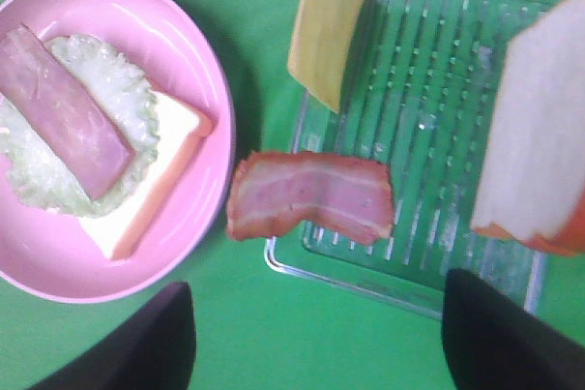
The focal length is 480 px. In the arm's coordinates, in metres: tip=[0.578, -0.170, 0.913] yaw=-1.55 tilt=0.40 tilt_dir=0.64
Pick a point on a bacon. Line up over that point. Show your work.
Bacon: at (342, 193)
Spot straight below the gripper: (369, 230)
Error right in the image: about -0.016 m
Error up in the image: about 0.020 m
Image right, in the arm's axes = (cos(yaw), sin(yaw)) = (cos(-1.55), sin(-1.55)) = (0.021, -1.000)
Image up, in the arm's axes = (-sin(yaw), cos(yaw)) = (1.000, 0.021)
Move = error right * image right + error up * image up = -0.016 * (0.021, -1.000) + 0.020 * (1.000, 0.021) = (0.020, 0.016) m
Goal = tip + move = (0.578, -0.170) + (0.020, 0.016) = (0.598, -0.154) m
Distance to move = sqrt(0.020^2 + 0.016^2) = 0.026 m
Already lined up (within 0.02 m)? 0.026 >= 0.02, so no
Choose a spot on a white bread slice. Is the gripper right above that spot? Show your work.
White bread slice: at (117, 231)
Spot straight below the gripper: (369, 230)
Error right in the image: about -0.158 m
Error up in the image: about -0.006 m
Image right, in the arm's axes = (cos(yaw), sin(yaw)) = (cos(-1.55), sin(-1.55)) = (0.021, -1.000)
Image up, in the arm's axes = (-sin(yaw), cos(yaw)) = (1.000, 0.021)
Move = error right * image right + error up * image up = -0.158 * (0.021, -1.000) + (-0.006) * (1.000, 0.021) = (-0.009, 0.158) m
Goal = tip + move = (0.578, -0.170) + (-0.009, 0.158) = (0.569, -0.012) m
Distance to move = sqrt((-0.009)^2 + 0.158^2) = 0.158 m
Lined up (within 0.02 m)? 0.158 >= 0.02, so no
